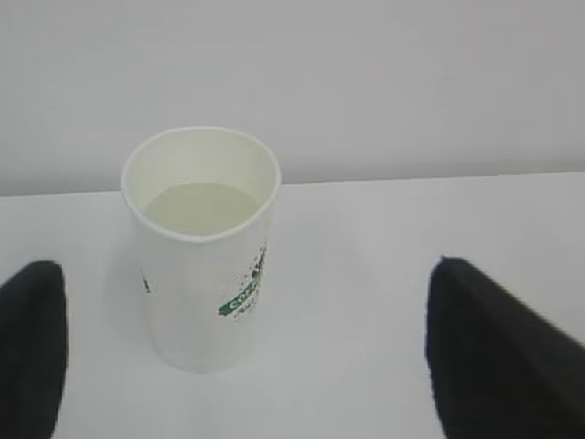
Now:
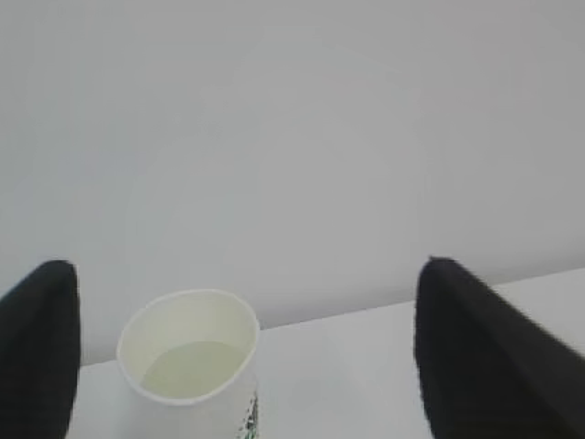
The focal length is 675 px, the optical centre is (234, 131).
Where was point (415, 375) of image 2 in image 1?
[430, 252]
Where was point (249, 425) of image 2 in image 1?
[254, 274]
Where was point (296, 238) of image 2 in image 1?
[329, 94]
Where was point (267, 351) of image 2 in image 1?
[278, 205]
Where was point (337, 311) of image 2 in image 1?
[356, 178]
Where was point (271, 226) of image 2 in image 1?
[305, 76]
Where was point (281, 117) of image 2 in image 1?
out of view
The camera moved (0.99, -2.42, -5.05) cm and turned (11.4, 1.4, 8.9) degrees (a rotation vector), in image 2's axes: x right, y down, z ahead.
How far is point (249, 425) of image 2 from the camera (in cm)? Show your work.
Match in image 1: (254, 274)
Lens distortion: small
Corrected for the turn = (254, 274) rotated by (-11.4, -1.4, -8.9) degrees = (272, 418)
Shift in x = 272 - 249 = 23 px
Pixels from centre = 272 - 234 = 38 px
Depth = (focal length × move right - pixels from centre × move ahead) / shift = (675 × 0.99 - 38 × (-5.05)) / 23 = (668.25 - (-191.9)) / 23 = 860.15 / 23 = 37.4 cm
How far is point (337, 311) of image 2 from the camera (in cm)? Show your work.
Match in image 1: (356, 178)
Lens distortion: small
Corrected for the turn = (356, 178) rotated by (-11.4, -1.4, -8.9) degrees = (359, 297)
Shift in x = 359 - 337 = 22 px
Pixels from centre = 359 - 234 = 125 px
Depth = (focal length × move right - pixels from centre × move ahead) / shift = (675 × 0.99 - 125 × (-5.05)) / 22 = (668.25 - (-631.25)) / 22 = 1299.5 / 22 = 59.1 cm
